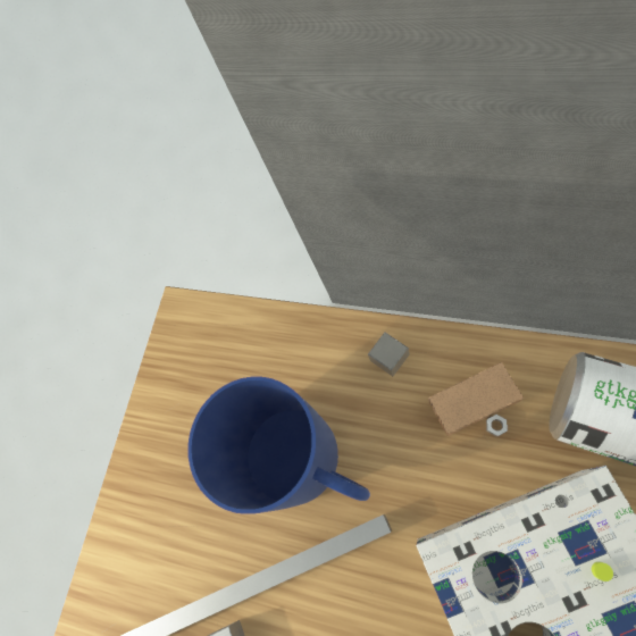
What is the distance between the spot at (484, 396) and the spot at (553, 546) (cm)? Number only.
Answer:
12.8
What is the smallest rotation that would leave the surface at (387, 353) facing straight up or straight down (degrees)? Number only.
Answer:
0
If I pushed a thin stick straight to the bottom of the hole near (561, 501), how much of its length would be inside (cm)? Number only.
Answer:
1.0
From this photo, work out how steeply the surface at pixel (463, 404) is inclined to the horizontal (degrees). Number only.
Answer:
0
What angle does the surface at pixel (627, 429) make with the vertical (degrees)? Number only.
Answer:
57
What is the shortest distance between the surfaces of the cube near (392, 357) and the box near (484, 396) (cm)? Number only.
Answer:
3.9
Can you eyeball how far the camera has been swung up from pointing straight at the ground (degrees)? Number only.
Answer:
23
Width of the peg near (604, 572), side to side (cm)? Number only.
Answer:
1.1
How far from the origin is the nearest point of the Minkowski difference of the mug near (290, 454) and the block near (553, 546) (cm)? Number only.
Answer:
4.7
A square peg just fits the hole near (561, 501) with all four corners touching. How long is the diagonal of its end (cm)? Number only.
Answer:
0.9
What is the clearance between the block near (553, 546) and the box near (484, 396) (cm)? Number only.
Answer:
6.7
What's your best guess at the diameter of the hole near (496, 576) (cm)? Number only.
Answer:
3.3
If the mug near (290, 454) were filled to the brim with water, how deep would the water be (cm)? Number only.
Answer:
11.6
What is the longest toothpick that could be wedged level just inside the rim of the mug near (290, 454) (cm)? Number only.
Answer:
9.2
